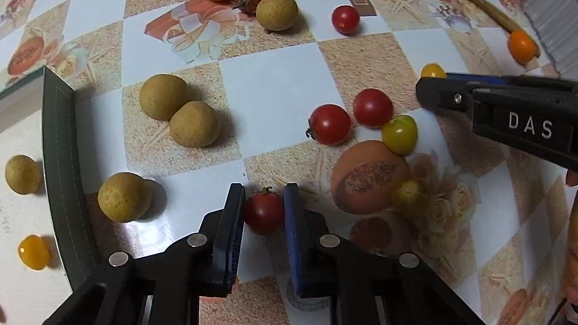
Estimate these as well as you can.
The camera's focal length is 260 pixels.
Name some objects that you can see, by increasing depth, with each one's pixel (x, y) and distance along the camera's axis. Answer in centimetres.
- brown round fruit: [161, 96], 12.3 cm
- green cherry tomato: [399, 134], 12.6 cm
- brown round fruit: [364, 179], 13.3 cm

